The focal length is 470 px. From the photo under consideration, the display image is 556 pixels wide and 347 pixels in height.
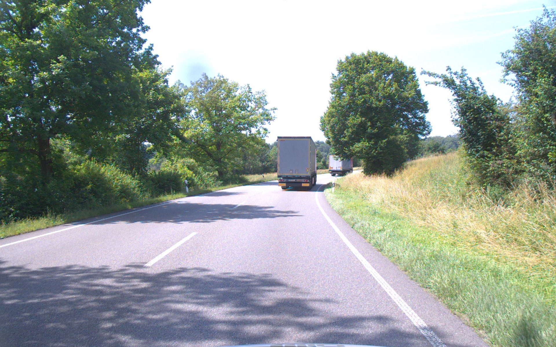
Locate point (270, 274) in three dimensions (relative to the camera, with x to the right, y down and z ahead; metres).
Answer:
(-0.18, 1.49, 7.00)

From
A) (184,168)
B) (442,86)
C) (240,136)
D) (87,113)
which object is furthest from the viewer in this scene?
(240,136)

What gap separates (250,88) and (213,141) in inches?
336

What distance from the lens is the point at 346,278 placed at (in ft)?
22.5

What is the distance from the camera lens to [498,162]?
45.9 ft

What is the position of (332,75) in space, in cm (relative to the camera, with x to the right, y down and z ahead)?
(478, -875, 4504)

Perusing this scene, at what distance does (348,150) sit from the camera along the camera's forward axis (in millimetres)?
46347

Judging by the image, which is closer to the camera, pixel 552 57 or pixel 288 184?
pixel 552 57

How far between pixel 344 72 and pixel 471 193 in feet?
98.0

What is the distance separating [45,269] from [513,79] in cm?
1211

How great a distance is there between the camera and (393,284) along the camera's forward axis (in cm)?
649

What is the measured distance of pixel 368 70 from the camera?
44.7 metres

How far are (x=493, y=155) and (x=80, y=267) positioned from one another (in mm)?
12043

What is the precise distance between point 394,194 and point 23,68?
14530 millimetres

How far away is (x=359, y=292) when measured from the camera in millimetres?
6062

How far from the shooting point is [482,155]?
14545mm

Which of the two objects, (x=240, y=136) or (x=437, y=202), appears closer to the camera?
(x=437, y=202)

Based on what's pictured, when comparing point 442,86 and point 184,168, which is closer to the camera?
point 442,86

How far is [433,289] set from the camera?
6.13 m

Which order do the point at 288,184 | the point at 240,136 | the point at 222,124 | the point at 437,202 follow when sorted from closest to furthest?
1. the point at 437,202
2. the point at 288,184
3. the point at 222,124
4. the point at 240,136

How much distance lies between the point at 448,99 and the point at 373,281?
10.3 m

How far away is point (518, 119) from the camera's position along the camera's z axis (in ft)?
41.7

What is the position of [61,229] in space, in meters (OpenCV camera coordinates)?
(-5.92, 1.50, 12.52)
